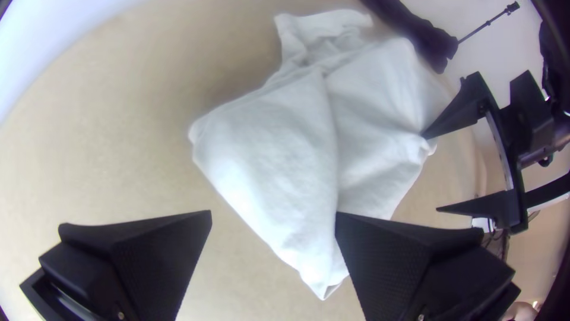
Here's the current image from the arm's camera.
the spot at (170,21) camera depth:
0.160 metres
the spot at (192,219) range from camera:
0.086 metres
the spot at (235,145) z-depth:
0.113 metres
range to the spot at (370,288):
0.066 metres
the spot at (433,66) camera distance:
0.325 metres
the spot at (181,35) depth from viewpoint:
0.160 metres
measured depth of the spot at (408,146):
0.138 metres
